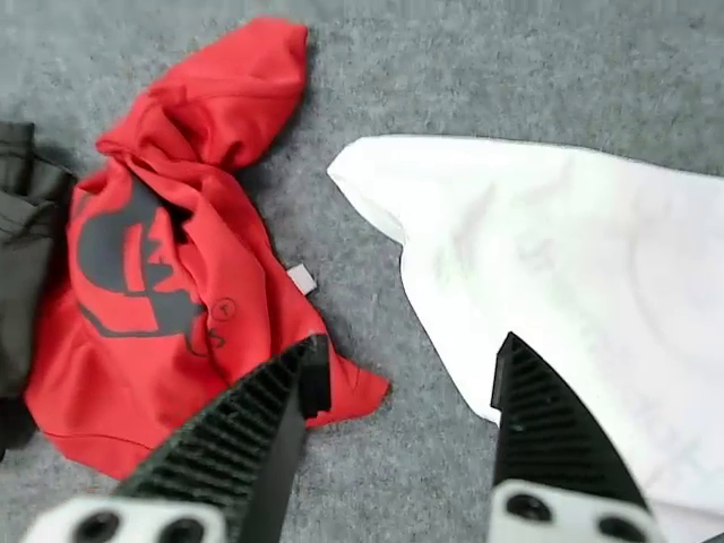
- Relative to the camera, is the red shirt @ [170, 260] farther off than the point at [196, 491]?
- yes
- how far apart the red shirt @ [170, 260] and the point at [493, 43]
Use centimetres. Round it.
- 19 cm
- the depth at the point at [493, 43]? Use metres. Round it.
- 0.27 m
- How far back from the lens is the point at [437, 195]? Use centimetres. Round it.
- 26 cm
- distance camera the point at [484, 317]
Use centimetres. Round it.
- 26 cm
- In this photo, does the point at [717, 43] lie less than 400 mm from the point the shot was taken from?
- yes
